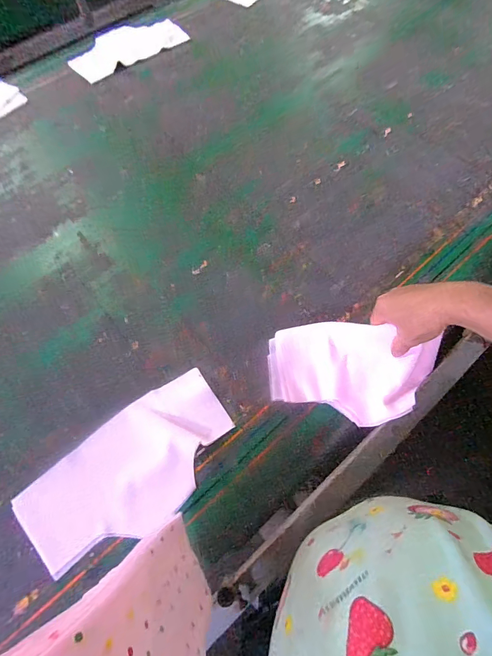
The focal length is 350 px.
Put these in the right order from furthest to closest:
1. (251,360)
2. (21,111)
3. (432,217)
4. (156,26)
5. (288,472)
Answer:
(156,26), (21,111), (432,217), (251,360), (288,472)

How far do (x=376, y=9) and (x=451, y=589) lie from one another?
1.417 meters

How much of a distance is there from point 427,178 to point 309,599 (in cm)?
75.8

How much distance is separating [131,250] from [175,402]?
325 millimetres

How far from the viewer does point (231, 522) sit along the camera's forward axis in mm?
483

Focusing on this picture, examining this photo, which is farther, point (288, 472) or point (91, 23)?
point (91, 23)

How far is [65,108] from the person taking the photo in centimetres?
90.7

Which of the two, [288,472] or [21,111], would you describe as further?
[21,111]

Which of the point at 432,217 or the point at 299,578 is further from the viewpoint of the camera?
the point at 432,217

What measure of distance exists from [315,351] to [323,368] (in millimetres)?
30

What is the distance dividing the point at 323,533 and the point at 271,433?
6.37 inches

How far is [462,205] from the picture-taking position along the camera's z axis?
0.702m

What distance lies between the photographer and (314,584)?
1.092 feet

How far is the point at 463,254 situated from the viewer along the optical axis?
65.8cm

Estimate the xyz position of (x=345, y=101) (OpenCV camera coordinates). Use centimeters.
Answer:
(24.9, -56.5, 87.8)

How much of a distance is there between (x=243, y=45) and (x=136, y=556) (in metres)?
1.209

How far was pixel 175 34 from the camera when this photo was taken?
0.992 metres

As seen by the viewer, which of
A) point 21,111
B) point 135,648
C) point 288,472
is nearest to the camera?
point 135,648

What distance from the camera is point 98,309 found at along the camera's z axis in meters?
0.628

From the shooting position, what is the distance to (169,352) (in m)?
0.591

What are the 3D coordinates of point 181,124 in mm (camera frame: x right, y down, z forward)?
(-158, -495, 859)

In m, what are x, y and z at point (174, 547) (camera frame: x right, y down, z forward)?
(-0.077, 0.236, 0.378)

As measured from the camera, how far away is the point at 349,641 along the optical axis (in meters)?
0.267
